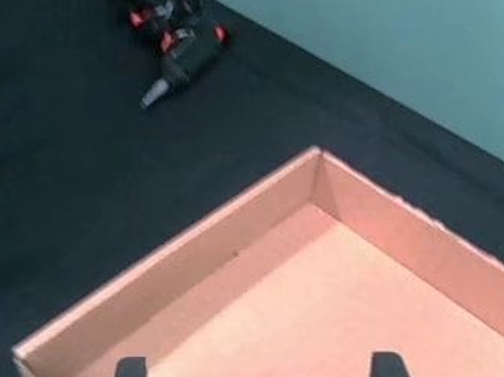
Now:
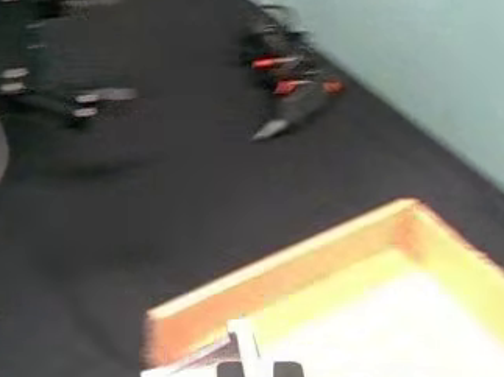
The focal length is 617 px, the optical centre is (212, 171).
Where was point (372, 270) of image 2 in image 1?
[285, 237]
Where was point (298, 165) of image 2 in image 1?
[190, 129]
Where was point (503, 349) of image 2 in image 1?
[442, 302]
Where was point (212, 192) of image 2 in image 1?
[92, 179]
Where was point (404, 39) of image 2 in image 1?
out of view
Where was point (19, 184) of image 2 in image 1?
out of view
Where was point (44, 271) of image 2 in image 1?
out of view
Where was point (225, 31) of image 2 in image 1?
out of view
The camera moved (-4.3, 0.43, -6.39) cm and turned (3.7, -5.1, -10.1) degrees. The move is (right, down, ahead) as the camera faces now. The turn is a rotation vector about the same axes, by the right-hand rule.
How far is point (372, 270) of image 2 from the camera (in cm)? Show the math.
In image 1: (285, 237)
Lens distortion: small
Without the rotation = (285, 237) rotated by (-3.7, 5.1, 10.1) degrees = (325, 296)
Parallax in x = 325 - 372 = -47 px
Pixels from centre = 325 - 212 = 113 px
Depth = (focal length × move right - pixels from centre × move ahead) / parallax = (617 × (-4.3) - 113 × (-6.39)) / (-47) = (-2653.1 - (-722.07)) / (-47) = -1931.03 / (-47) = 41.1 cm
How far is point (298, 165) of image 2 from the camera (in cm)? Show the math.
In image 1: (190, 129)
Lens distortion: small
Without the rotation = (190, 129) rotated by (-3.7, 5.1, 10.1) degrees = (249, 170)
Parallax in x = 249 - 298 = -49 px
Pixels from centre = 249 - 212 = 37 px
Depth = (focal length × move right - pixels from centre × move ahead) / parallax = (617 × (-4.3) - 37 × (-6.39)) / (-49) = (-2653.1 - (-236.43)) / (-49) = -2416.67 / (-49) = 49.3 cm
